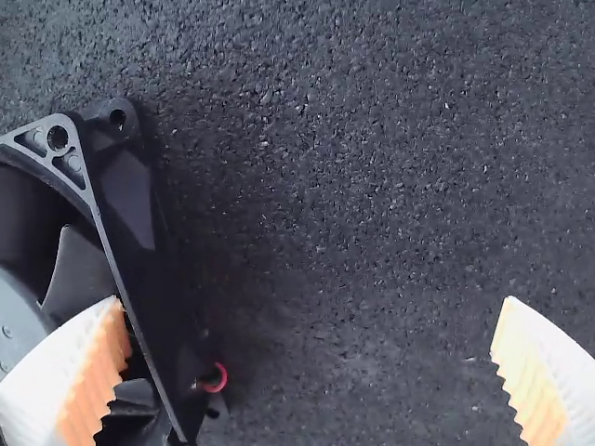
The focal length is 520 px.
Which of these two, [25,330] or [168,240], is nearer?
[25,330]

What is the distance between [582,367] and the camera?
0.308ft

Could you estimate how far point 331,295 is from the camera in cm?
12.2

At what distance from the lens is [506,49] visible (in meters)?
0.098

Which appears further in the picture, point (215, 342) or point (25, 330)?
point (215, 342)

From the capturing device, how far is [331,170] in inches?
4.38

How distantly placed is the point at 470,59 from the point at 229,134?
56mm

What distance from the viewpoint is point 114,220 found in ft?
0.293

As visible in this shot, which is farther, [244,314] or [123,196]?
[244,314]

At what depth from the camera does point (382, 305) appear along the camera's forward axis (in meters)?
0.122

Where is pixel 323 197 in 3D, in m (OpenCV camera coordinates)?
(0.004, -0.008, 0.113)

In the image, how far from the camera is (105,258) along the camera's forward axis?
0.308ft

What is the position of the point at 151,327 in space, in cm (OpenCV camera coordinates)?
(-3.0, 1.8, 9.5)

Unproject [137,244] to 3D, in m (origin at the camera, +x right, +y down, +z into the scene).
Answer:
(-0.033, 0.002, 0.098)

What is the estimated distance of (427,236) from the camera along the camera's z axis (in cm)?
11.5

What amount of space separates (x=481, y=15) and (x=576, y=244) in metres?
0.061

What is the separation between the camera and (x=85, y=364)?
95mm

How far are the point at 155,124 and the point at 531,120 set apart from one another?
8.5 cm

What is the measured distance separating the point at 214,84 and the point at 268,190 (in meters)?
0.027

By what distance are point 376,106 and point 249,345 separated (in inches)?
2.63

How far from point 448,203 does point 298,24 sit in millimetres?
52
